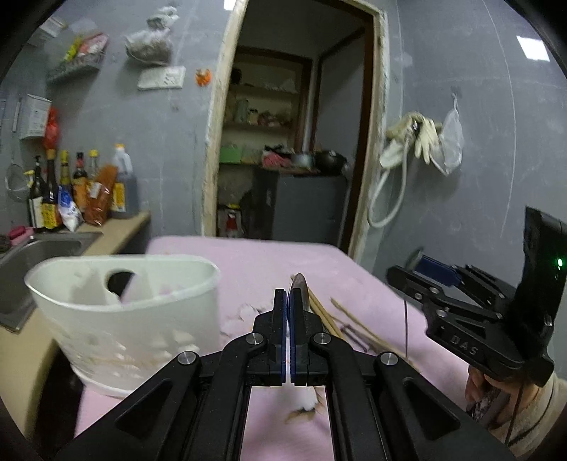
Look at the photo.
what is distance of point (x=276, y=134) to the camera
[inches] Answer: The depth is 77.6in.
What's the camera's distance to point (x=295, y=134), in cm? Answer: Depth: 192.8cm.
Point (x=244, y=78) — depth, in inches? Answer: Roughly 65.3in.
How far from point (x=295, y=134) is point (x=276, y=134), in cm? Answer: Around 19.4cm, point to point.
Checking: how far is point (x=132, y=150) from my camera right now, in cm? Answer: Roughly 58.7cm from the viewpoint.
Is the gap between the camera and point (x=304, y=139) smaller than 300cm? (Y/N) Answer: Y
